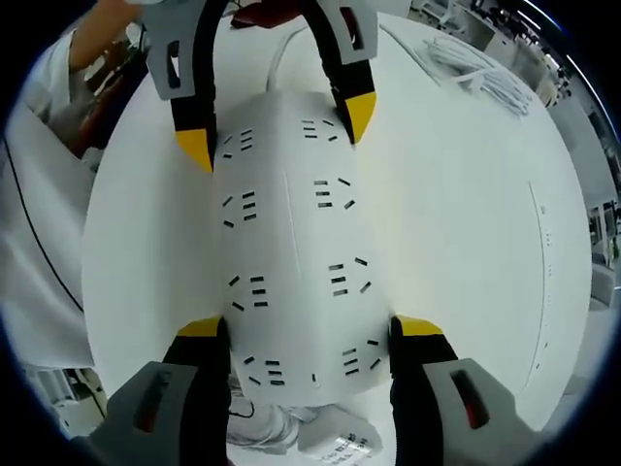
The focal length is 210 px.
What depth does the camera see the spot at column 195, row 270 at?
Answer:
Close to 12.6 cm.
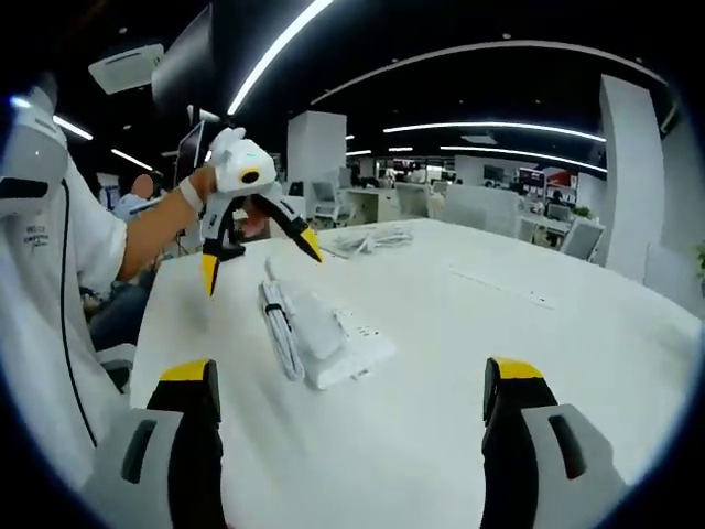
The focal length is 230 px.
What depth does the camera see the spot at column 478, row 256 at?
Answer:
Close to 57.3 cm.
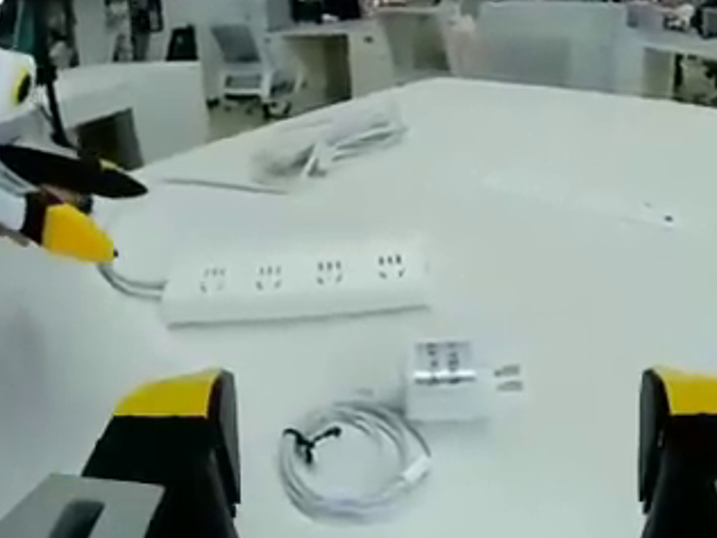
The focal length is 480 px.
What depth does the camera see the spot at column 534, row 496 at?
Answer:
Close to 20.2 cm.
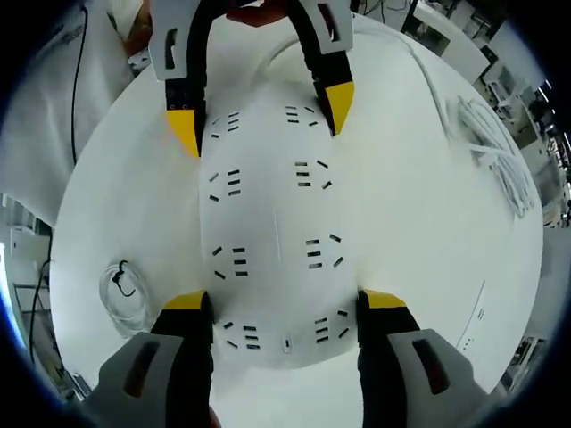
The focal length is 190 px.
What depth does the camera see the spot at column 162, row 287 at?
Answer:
Close to 12.0 cm.
